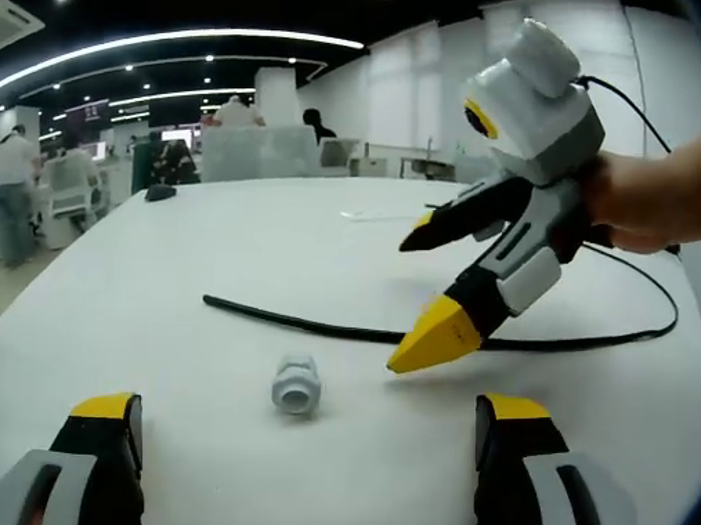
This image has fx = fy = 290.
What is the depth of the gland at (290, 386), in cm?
13.9
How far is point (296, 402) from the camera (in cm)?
13.0
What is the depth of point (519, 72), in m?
0.093
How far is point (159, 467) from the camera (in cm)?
9.5
